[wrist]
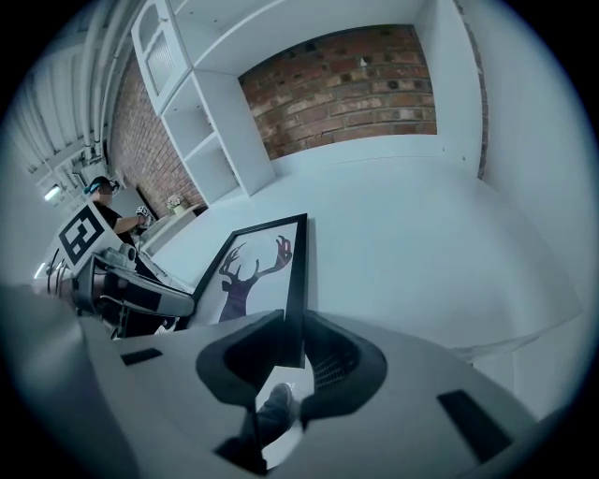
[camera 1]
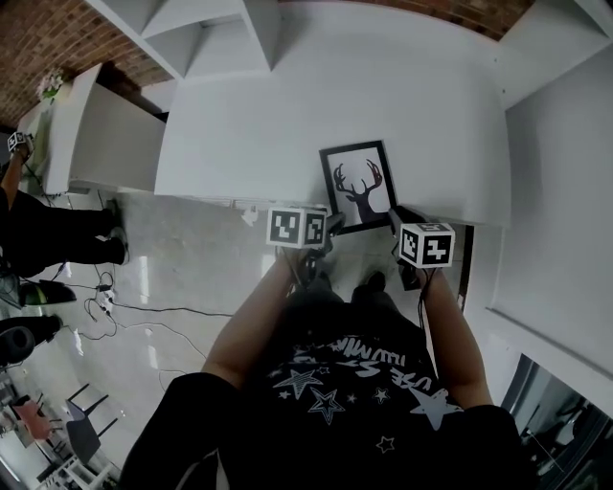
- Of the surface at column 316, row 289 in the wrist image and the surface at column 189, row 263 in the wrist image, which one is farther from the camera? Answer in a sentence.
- The more distant is the surface at column 189, row 263 in the wrist image.
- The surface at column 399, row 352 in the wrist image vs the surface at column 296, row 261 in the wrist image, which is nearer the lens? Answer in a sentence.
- It looks like the surface at column 399, row 352 in the wrist image is nearer.
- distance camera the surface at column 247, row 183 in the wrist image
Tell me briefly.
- Estimated at 48.4 cm.
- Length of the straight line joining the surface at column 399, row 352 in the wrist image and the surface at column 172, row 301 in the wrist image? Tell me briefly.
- 20.8 cm
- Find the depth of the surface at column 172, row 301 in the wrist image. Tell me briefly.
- 11.4 cm from the camera.
